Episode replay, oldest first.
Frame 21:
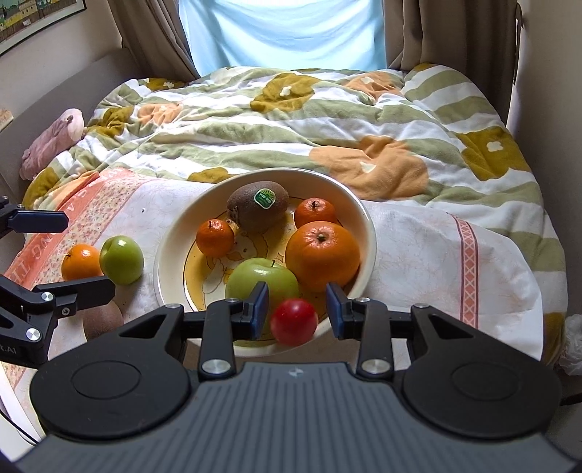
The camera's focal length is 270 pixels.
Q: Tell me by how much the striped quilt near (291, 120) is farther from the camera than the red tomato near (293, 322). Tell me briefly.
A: Something like 63.5 centimeters.
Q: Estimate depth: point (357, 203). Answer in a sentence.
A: It's roughly 23.8 centimeters from the lens.
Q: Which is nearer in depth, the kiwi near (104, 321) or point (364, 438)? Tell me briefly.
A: Looks like point (364, 438).
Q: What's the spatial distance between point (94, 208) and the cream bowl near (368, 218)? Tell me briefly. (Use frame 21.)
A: About 43.3 centimeters apart.
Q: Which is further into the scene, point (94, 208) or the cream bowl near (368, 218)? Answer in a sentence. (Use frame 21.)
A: My answer is point (94, 208).
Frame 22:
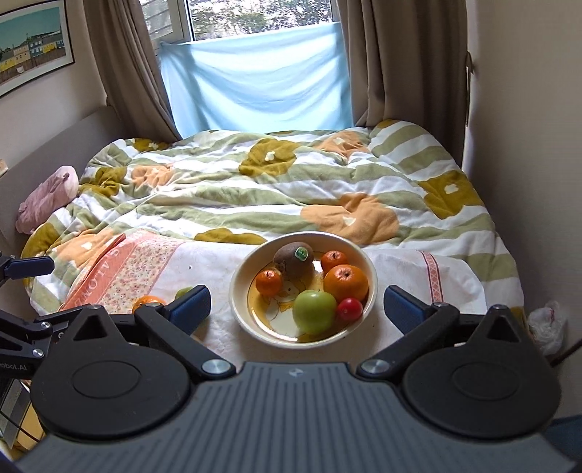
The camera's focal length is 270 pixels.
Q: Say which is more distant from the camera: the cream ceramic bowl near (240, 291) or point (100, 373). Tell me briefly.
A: Probably the cream ceramic bowl near (240, 291).
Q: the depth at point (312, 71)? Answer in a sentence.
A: It's roughly 133.6 centimeters from the lens.
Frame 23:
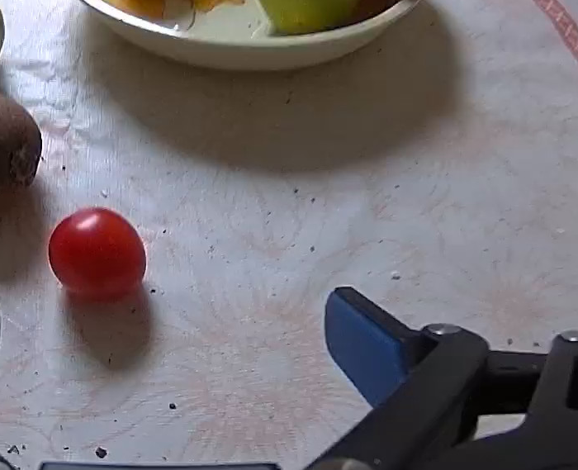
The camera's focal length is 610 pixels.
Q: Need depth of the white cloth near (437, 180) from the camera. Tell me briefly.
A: 25.5 centimeters from the camera.
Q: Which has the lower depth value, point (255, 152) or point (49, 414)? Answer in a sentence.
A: The nearer one is point (49, 414).
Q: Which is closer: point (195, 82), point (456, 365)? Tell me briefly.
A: Point (456, 365), I think.
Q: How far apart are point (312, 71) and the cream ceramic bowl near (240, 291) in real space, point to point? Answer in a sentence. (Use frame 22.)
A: I get 135.6 centimeters.
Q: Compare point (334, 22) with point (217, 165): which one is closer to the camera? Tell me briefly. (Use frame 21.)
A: Point (217, 165), it seems.
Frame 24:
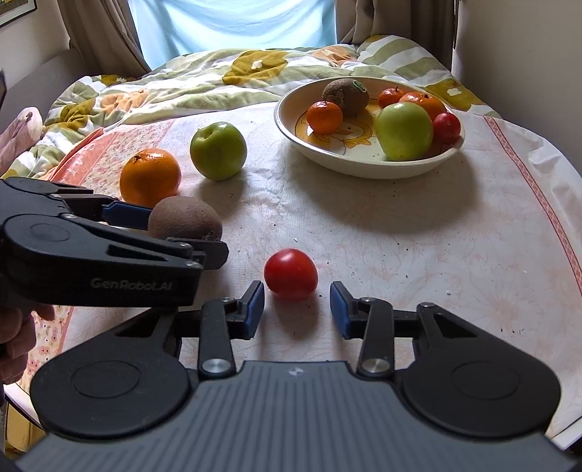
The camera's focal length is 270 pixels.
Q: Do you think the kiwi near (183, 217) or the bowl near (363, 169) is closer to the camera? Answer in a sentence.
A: I'd say the kiwi.
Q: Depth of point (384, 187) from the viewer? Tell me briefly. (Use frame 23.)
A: 25.0 centimeters or so.
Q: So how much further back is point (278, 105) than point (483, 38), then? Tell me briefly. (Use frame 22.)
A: by 74.6 centimeters
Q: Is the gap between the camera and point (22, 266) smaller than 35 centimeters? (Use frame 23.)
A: Yes
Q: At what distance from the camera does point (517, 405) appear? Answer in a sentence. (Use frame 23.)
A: I'd estimate 9.1 centimeters.
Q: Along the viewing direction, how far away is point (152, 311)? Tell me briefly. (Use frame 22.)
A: Close to 8.2 centimeters.
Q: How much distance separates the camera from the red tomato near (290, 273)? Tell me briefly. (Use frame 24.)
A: About 13.4 centimeters.
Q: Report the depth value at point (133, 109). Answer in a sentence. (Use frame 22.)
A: The camera is 139.7 centimeters from point (133, 109).
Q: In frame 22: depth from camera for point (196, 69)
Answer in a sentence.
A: The camera is 140.0 centimeters from point (196, 69).
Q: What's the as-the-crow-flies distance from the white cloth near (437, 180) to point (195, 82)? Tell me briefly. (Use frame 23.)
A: ~11.7 centimeters
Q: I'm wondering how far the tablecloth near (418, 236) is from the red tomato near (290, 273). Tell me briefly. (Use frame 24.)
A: Around 11.2 centimeters, point to point.
